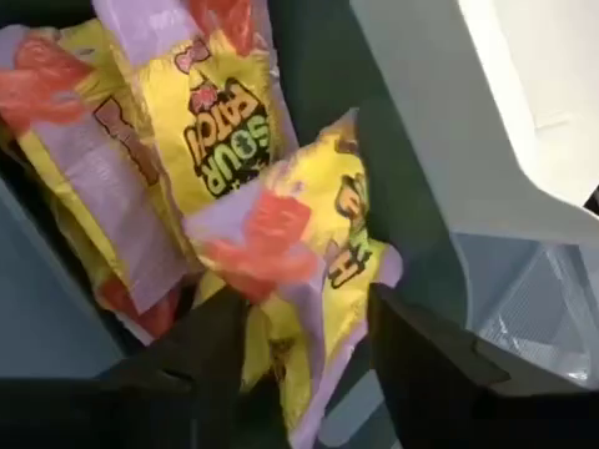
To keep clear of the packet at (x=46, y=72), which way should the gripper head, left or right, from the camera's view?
right
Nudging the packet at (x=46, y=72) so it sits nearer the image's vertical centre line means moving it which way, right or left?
right
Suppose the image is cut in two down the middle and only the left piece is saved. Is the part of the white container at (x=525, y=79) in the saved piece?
no
